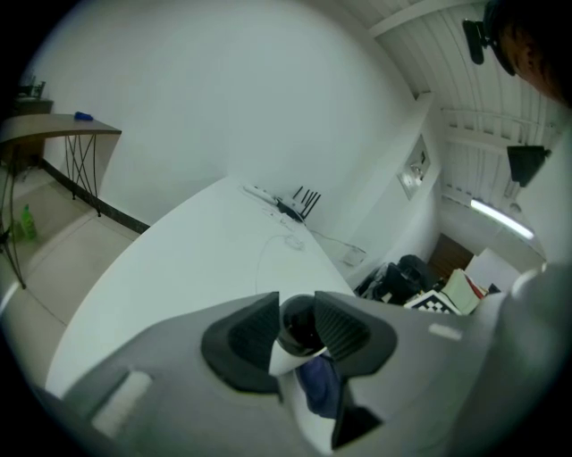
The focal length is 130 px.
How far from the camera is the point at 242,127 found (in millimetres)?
703

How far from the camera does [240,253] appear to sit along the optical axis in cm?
29.1

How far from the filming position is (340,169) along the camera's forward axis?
40.24 inches

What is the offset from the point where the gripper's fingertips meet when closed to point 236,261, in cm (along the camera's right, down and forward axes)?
(-12.2, 1.9, 15.2)

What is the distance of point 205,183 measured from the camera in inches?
31.26

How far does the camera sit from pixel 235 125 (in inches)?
26.93

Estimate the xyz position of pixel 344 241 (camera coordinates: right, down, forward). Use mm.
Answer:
(473, 128, 1142)

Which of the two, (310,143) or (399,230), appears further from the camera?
(399,230)

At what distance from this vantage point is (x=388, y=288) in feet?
4.486

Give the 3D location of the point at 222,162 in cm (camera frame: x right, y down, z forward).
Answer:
(-44.5, -42.7, 77.2)

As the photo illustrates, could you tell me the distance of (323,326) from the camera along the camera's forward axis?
82 millimetres

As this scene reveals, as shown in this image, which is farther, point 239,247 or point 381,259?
point 381,259

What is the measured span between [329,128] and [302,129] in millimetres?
213

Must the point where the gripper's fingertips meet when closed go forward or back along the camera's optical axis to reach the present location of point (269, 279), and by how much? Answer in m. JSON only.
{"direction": "forward", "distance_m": 0.162}

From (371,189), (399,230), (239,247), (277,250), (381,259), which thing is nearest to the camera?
(239,247)

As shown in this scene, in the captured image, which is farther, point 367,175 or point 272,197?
point 367,175

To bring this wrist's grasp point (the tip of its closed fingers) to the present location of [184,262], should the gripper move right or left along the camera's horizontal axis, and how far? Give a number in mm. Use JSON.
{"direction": "left", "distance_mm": 183}

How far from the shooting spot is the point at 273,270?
309 mm

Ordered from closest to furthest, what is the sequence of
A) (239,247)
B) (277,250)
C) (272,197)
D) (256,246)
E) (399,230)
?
(239,247) < (256,246) < (277,250) < (272,197) < (399,230)

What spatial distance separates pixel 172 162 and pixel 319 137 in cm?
102.3

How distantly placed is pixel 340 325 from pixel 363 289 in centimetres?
220.8

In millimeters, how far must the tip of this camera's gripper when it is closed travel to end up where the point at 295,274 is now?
244

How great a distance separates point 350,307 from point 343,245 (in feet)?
3.862

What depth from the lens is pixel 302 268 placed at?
39.0 cm

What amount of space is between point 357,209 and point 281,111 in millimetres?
986

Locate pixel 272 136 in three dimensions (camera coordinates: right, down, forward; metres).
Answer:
(-0.126, -0.603, 0.784)

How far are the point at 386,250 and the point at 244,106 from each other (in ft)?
6.453
